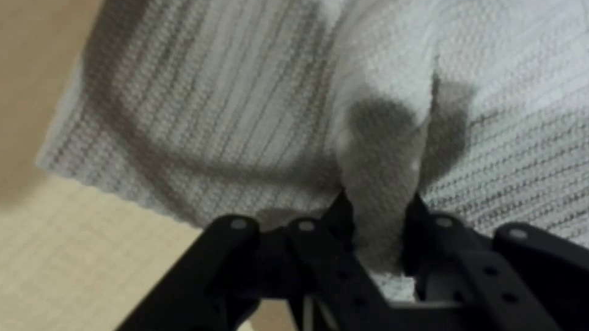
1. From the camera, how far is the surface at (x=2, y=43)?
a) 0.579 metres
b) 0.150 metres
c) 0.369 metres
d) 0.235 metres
b) 0.150 metres
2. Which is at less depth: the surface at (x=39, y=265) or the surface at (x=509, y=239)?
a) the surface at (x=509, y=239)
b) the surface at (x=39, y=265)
a) the surface at (x=509, y=239)
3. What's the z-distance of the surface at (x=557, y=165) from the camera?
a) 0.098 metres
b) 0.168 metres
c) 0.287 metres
b) 0.168 metres
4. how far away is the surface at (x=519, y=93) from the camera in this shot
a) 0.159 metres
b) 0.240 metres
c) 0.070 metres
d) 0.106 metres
a) 0.159 metres
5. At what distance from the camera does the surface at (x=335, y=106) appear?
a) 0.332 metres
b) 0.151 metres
b) 0.151 metres
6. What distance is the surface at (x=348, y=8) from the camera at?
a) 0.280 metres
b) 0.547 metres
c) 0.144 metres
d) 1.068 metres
c) 0.144 metres
